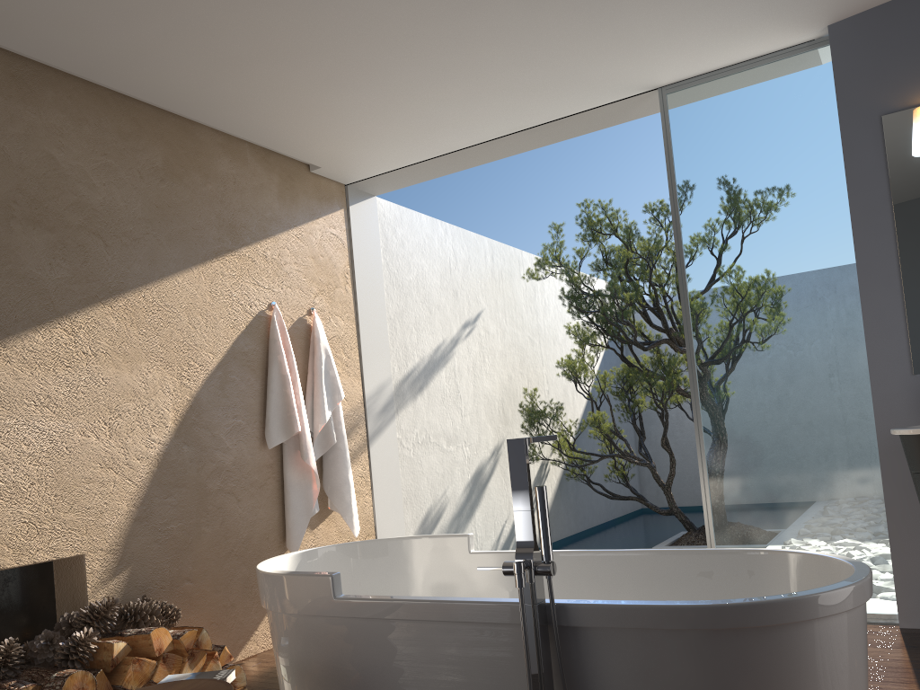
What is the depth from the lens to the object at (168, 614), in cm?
378.2
